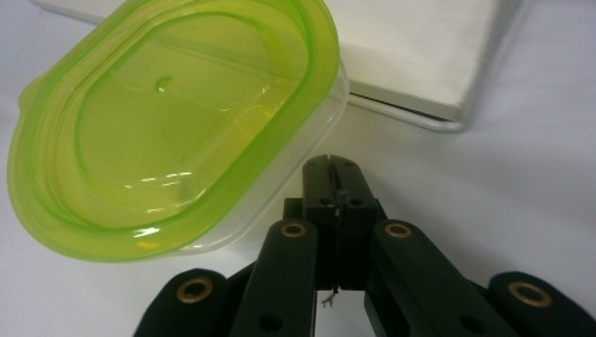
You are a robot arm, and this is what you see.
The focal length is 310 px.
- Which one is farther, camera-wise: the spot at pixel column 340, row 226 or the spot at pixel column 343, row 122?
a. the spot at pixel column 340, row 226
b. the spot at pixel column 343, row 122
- b.
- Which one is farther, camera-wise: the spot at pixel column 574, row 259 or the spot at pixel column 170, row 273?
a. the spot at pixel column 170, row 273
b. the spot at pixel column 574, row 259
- a.
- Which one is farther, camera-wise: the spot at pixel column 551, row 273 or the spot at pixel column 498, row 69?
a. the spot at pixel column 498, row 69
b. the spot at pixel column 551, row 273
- a.
